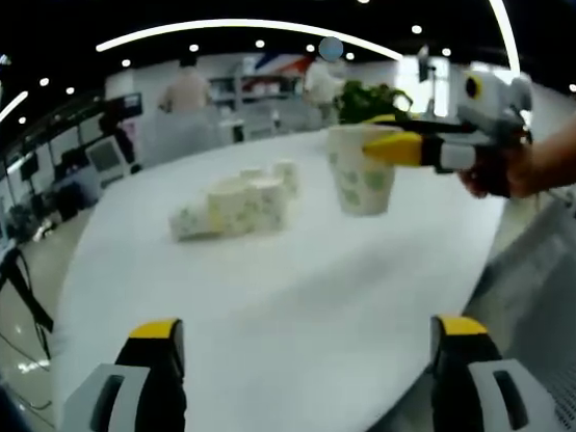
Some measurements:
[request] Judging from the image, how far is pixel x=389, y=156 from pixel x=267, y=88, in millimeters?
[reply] Roughly 5691 millimeters.
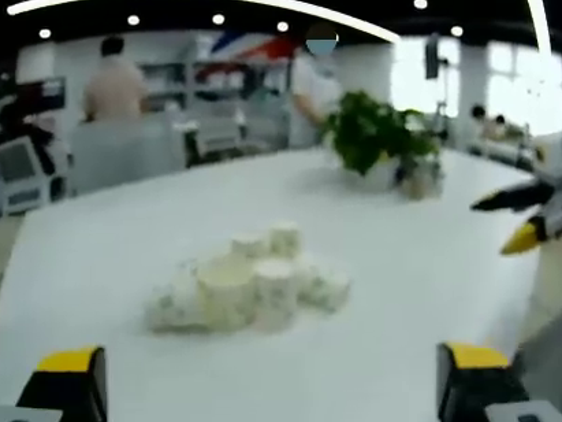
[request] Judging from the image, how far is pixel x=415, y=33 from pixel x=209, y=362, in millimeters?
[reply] Roughly 6418 millimeters.
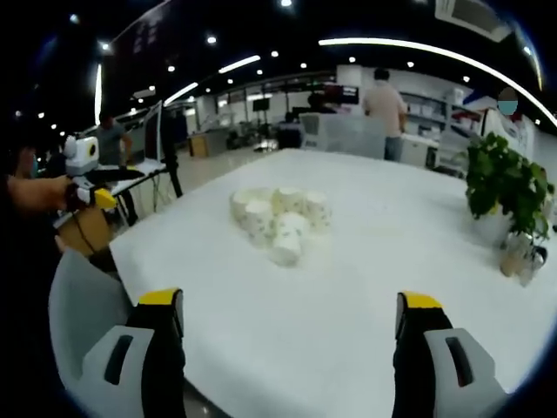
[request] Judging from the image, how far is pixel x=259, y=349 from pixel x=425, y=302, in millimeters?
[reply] Roughly 220 millimeters.
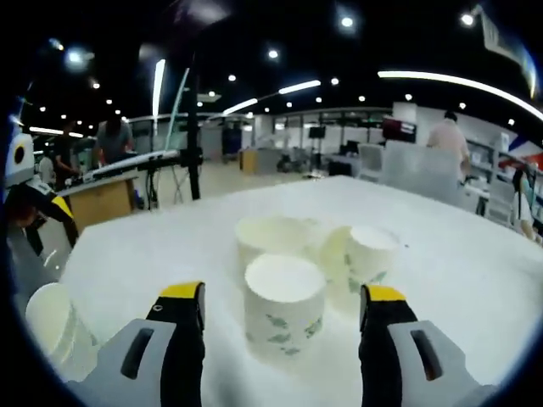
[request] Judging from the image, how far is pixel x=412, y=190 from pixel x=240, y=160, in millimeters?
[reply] Roughly 5108 millimeters.
